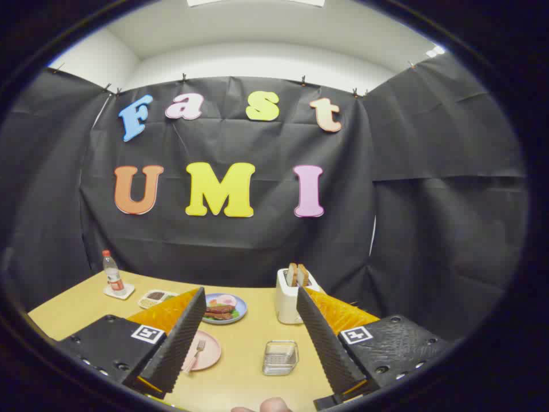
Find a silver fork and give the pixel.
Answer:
(199, 349)

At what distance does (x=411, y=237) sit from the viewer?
68.5 cm

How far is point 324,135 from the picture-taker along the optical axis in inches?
37.81

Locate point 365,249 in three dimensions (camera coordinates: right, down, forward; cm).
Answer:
(52.8, 28.3, 94.4)

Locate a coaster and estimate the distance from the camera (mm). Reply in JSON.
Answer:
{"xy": [127, 292], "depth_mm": 476}

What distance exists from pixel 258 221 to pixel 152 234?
1.837 ft

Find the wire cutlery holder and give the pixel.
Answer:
[281, 357]

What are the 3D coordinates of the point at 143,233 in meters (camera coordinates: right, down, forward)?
(-0.669, 0.162, 0.766)

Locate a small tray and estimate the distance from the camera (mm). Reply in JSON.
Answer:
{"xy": [156, 297], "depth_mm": 515}

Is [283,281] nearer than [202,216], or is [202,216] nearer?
[283,281]

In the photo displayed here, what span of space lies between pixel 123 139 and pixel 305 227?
3.925ft

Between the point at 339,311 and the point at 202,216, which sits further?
the point at 202,216

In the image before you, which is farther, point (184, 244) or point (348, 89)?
point (348, 89)

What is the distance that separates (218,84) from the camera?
83.9 centimetres

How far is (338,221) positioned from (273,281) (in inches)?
20.02

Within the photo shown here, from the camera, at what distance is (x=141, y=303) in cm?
43.7

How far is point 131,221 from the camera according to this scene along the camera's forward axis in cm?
74.9

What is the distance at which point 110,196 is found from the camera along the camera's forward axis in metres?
0.71

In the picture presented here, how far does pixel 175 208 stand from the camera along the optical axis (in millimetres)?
811

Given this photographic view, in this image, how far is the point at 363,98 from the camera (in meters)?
0.96

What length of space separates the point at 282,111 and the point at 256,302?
109.7 cm
